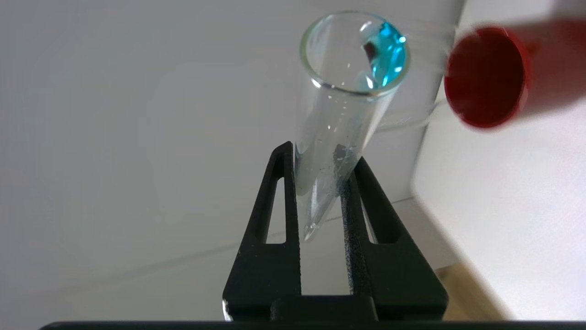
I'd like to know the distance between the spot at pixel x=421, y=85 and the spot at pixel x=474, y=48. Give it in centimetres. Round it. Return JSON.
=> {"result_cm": 17}
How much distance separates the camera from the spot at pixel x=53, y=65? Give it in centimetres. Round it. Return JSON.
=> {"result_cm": 28}
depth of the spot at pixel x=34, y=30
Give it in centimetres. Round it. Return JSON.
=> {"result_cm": 26}
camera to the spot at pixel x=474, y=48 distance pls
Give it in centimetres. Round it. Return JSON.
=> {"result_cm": 25}
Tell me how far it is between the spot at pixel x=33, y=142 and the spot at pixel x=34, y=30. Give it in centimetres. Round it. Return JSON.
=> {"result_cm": 13}
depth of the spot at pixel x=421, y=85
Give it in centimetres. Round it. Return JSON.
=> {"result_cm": 41}
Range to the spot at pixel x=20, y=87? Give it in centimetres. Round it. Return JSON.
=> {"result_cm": 29}
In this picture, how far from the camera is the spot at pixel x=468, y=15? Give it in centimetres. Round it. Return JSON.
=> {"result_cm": 34}
